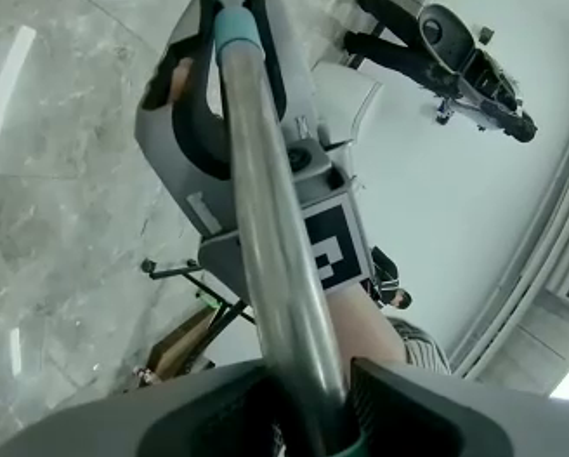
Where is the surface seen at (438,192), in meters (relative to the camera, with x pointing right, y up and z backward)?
(1.452, 0.358, -2.222)

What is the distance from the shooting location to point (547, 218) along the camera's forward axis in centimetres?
194.9

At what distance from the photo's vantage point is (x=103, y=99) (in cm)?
57.5

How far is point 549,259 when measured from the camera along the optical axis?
172.1 cm

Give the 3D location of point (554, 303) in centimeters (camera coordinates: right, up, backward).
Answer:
(243.9, -68.6, -161.0)

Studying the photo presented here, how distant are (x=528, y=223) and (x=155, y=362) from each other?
3729mm

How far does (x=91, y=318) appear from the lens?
98.0cm

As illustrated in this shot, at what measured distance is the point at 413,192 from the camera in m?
2.262

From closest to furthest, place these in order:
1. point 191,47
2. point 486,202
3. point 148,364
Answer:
point 191,47 → point 148,364 → point 486,202

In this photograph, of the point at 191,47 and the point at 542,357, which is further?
the point at 542,357

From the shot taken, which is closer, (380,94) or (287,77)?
(287,77)

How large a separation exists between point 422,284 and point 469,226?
0.756 metres

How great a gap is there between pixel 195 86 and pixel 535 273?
10.164 ft

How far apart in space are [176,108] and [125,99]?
731 mm

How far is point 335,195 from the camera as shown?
12.1 cm

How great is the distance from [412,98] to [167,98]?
2617mm

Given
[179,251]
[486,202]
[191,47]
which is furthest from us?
[486,202]

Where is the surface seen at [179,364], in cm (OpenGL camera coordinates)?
(-96.0, -119.7, -214.1)

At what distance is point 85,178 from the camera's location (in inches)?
26.03

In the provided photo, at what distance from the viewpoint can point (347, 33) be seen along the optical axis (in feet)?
5.667

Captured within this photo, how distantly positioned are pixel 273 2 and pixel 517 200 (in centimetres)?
309.8

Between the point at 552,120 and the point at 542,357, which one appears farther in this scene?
the point at 552,120

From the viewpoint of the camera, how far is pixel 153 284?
54.24 inches
